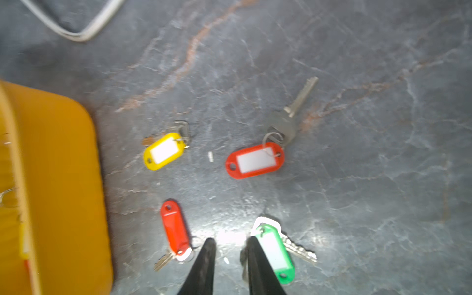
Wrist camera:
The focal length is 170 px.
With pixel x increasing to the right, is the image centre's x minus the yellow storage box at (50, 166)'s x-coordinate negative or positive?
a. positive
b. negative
a
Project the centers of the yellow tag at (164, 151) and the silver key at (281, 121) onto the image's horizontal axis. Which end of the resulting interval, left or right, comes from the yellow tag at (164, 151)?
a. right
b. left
b
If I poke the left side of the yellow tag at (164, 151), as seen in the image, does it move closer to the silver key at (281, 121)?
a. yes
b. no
a
